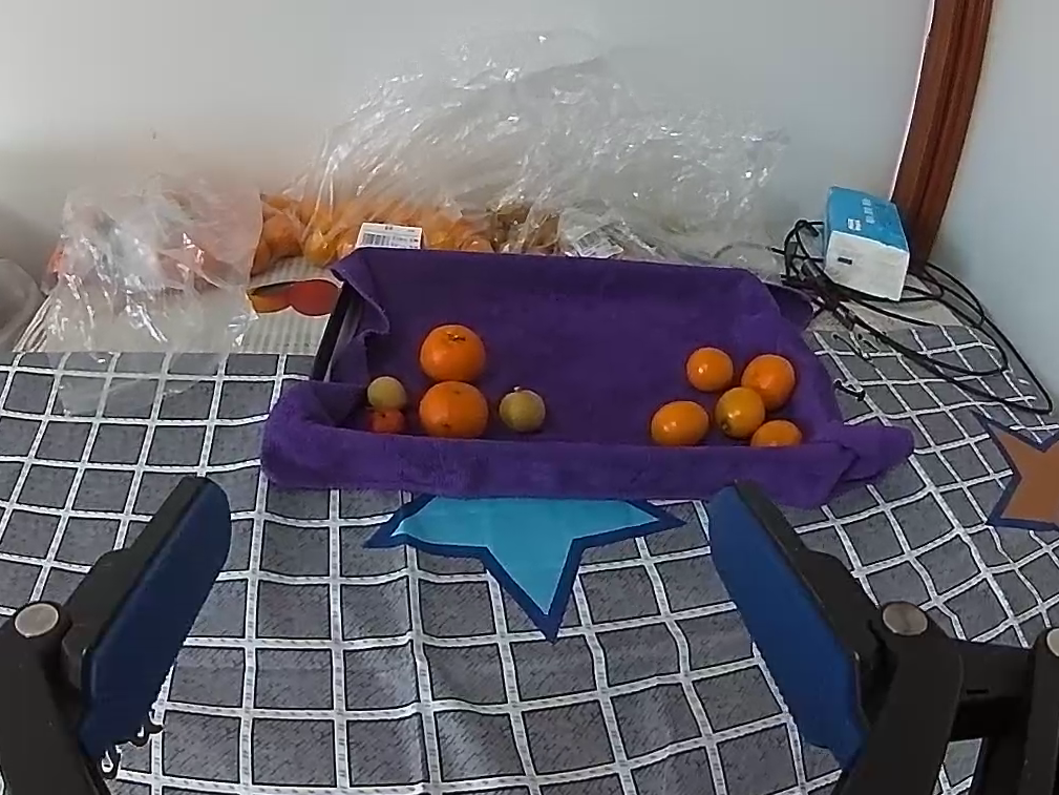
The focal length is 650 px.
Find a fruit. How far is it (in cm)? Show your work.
Pixel: (452, 409)
Edges: (419, 407), (489, 411)
Span in the image = √((489 − 419)² + (411 − 407)²) = 70 px
Physical span ≈ 4.2 cm
Depth = focal length × physical span ÷ span in the image = 650 × 4.2 ÷ 70 = 39.0 cm
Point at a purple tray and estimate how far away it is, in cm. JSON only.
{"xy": [587, 304], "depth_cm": 51.6}
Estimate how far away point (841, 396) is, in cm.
42.9
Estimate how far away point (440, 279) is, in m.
0.509
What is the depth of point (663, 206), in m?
0.598
